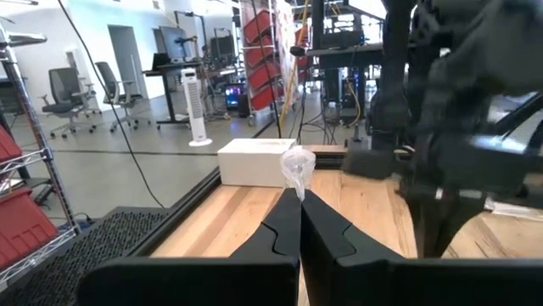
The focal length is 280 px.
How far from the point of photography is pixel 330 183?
23.25 inches

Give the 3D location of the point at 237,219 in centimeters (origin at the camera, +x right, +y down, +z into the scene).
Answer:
(-6.5, 11.4, 48.8)

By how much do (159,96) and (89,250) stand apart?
15.636 feet

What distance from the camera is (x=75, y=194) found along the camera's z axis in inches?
92.59

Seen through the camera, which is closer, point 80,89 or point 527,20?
point 527,20

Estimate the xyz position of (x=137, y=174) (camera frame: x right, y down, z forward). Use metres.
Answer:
(-1.326, 0.186, 2.655)

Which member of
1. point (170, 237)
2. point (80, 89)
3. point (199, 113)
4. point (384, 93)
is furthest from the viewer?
point (80, 89)

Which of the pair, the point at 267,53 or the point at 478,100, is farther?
the point at 267,53

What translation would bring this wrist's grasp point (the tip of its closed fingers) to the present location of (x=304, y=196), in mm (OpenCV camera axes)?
(1, -5, -13)

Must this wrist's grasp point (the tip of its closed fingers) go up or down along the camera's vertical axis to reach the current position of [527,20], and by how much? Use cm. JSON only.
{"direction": "up", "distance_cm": 10.7}

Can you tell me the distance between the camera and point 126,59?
4654 mm

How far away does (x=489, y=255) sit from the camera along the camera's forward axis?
1.179 ft

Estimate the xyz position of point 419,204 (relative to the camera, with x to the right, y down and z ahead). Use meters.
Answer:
(0.136, 0.046, 0.255)

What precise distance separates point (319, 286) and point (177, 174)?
8.719ft

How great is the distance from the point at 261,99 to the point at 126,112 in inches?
93.72

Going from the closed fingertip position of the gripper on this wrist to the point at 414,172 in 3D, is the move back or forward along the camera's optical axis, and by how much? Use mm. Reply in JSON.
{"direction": "forward", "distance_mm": 154}

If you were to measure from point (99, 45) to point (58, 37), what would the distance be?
0.65 metres

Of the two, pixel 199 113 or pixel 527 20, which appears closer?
pixel 527 20

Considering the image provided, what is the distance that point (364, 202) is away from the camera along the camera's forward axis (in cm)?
51.0

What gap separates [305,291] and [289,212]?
11.40 inches

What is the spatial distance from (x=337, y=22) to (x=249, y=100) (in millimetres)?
2688

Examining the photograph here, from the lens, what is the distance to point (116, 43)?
4.57 metres

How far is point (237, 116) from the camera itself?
4272 mm

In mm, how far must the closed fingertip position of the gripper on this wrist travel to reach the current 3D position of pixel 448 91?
209

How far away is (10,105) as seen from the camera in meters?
3.47

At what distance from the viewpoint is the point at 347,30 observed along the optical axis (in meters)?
0.94

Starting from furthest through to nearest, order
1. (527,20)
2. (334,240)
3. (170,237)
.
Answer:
1. (170,237)
2. (527,20)
3. (334,240)
